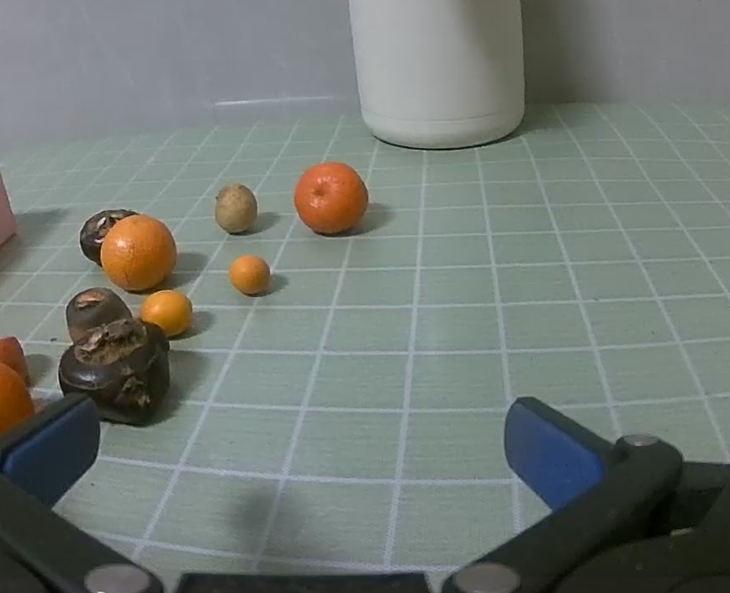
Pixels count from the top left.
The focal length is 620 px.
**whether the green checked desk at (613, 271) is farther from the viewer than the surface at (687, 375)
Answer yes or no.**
yes

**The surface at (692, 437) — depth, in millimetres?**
The surface at (692, 437) sits about 183 millimetres away.

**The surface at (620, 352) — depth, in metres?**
Looks like 0.226 metres.

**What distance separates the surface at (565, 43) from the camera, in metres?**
I'd estimate 0.486 metres.

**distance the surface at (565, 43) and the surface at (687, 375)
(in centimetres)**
approx 37.2 centimetres

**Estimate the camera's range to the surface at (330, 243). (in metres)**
Roughly 0.323 metres from the viewpoint.

